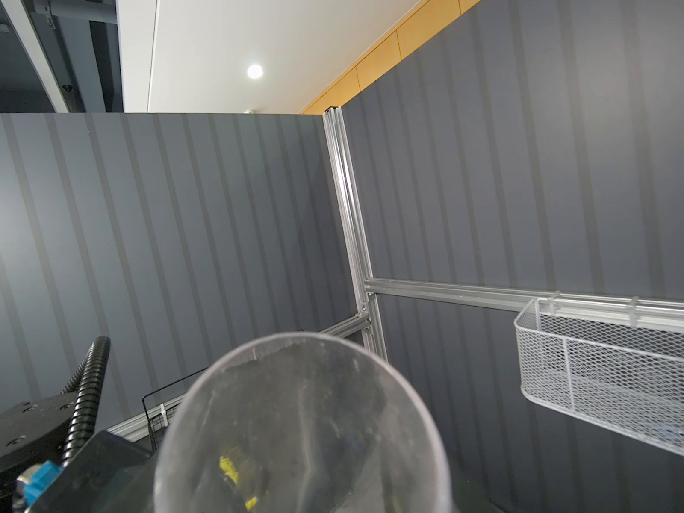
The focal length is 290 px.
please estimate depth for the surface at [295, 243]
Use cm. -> ~74.2 centimeters
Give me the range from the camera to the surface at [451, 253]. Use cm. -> ~65.8 centimeters
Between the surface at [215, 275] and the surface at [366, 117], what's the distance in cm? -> ~52.2 centimeters
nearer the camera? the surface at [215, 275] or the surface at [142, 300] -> the surface at [142, 300]
